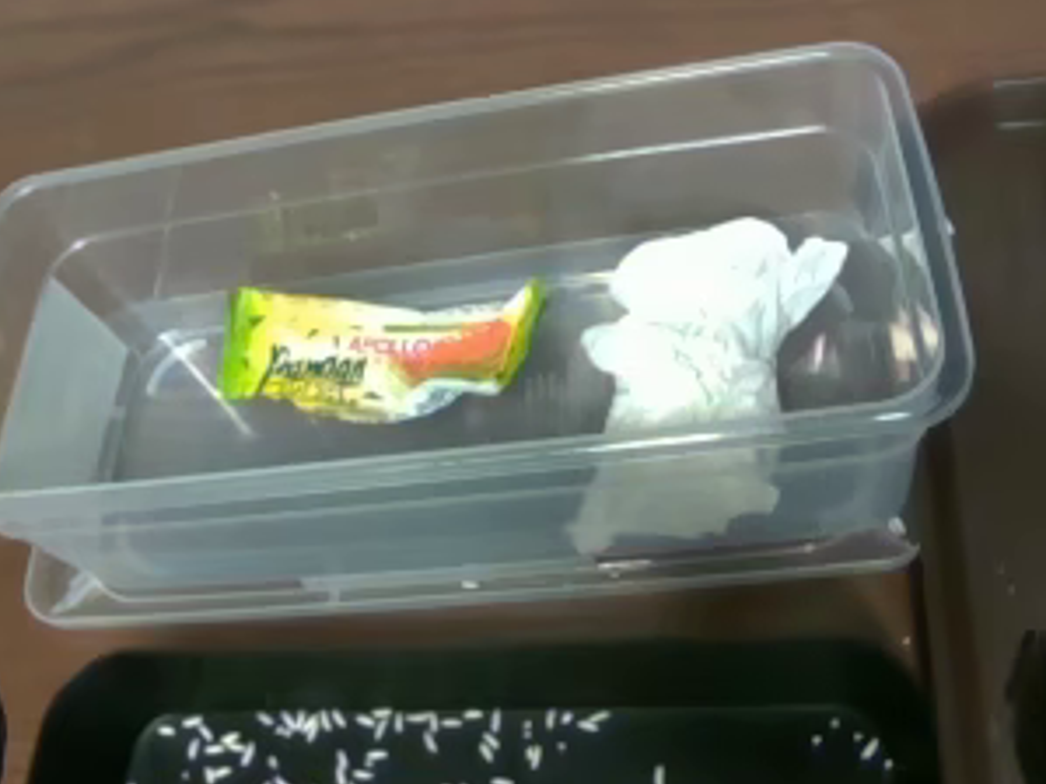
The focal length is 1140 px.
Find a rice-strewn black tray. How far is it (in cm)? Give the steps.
Location: (757, 740)
Edges: (33, 775), (935, 775)
Size in the image = 935 - 33 = 902 px
Actual size ≈ 27.9 cm
Depth = focal length × actual size / size in the image = 1140 × 27.9 / 902 = 35.3 cm
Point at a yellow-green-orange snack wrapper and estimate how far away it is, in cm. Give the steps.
Location: (362, 362)
Edges: (224, 357), (525, 350)
Size in the image = √((525 - 224)² + (357 - 350)²) = 301 px
Actual size ≈ 11.9 cm
Depth = focal length × actual size / size in the image = 1140 × 11.9 / 301 = 45.1 cm
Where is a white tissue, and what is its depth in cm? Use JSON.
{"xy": [718, 292], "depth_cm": 39.1}
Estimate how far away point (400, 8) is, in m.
0.577
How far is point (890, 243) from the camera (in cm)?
35.6
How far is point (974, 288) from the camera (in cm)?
40.9
